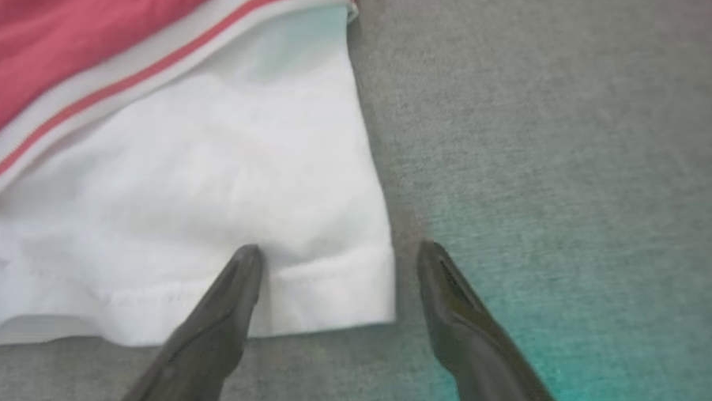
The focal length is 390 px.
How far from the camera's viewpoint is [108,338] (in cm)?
9.6

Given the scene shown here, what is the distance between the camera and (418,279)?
99mm

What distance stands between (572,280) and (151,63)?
141mm

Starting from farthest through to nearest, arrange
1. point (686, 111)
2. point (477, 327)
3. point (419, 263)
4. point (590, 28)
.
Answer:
1. point (590, 28)
2. point (686, 111)
3. point (419, 263)
4. point (477, 327)

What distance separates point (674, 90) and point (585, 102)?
2.8 centimetres

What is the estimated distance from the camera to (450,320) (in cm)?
8.0

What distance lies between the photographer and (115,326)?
0.097m

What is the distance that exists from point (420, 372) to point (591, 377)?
0.037 m

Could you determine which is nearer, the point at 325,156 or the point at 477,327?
the point at 477,327

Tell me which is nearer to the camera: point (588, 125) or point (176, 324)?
point (176, 324)

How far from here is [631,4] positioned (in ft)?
0.493

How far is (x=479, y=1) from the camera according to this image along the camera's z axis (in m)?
0.159

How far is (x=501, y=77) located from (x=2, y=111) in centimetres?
16.1

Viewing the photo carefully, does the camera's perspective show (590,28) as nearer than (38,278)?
No

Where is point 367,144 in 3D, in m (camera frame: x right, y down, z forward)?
(0.003, -0.016, 0.114)

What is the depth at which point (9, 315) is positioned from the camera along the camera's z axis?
9.6 cm

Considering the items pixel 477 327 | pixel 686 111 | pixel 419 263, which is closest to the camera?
pixel 477 327

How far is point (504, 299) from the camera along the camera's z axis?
0.314 feet

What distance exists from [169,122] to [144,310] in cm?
5.9

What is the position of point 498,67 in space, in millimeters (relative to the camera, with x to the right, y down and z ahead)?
(48, -45, 137)

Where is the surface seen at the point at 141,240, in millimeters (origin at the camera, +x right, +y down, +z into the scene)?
(-61, 11, 106)

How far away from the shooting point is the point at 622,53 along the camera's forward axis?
0.445ft

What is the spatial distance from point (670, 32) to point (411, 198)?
11.3cm
